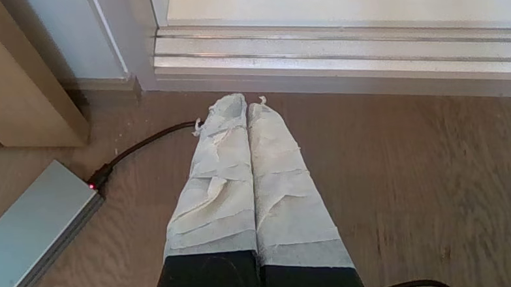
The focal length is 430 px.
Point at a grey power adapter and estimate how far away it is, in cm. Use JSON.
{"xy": [35, 231], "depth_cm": 67.0}
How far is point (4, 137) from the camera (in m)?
0.722
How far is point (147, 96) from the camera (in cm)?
82.2
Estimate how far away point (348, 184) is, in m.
0.729
